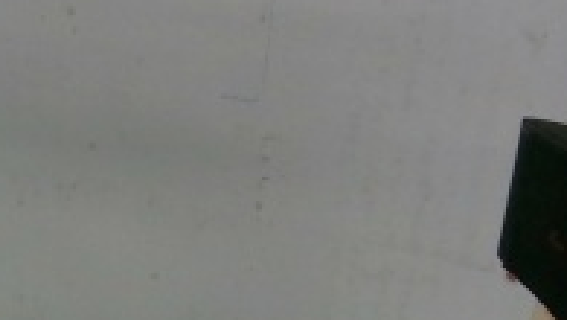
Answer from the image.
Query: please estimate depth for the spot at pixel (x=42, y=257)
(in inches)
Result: Approximately 11.5 inches.
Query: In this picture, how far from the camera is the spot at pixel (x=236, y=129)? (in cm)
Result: Approximately 27.3 centimeters.
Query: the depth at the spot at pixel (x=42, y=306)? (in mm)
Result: Approximately 302 millimeters.
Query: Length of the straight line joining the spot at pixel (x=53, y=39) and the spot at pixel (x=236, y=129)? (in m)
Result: Approximately 0.088 meters.
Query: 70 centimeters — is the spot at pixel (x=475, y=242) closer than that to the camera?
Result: Yes.
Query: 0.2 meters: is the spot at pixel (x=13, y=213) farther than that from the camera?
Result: Yes.
